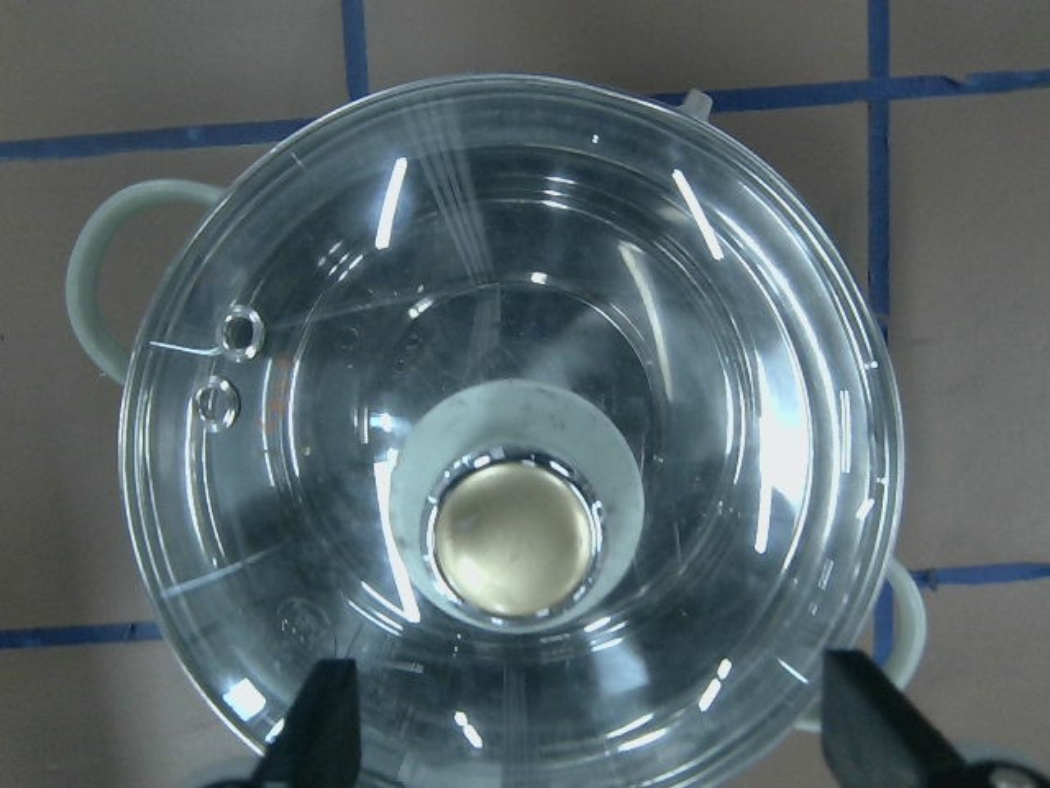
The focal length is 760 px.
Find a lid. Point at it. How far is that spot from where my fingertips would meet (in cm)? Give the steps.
Where the fingertips would meet: pixel (584, 669), depth ≈ 16.0 cm
Lid: pixel (512, 414), depth ≈ 19.8 cm
Ahead = object depth − fingertip depth = 19.8 − 16.0 = 3.8 cm
Right of the fingertips ≈ -1.6 cm
Down from the fingertips ≈ -5.2 cm
Distance = √(ahead² + right² + down²) = √(3.8² + (-1.6)² + (-5.2)²) = 6.6 cm
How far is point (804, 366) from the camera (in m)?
0.25
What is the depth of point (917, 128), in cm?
35.3
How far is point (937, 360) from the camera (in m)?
0.37
